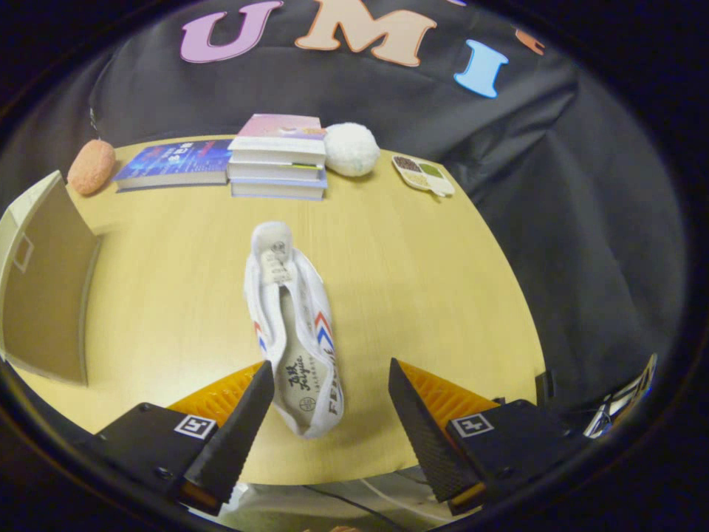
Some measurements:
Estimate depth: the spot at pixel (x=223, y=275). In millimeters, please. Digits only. 284
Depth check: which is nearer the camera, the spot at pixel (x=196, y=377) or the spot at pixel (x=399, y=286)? spot at pixel (x=196, y=377)
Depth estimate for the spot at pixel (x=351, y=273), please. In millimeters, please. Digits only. 344
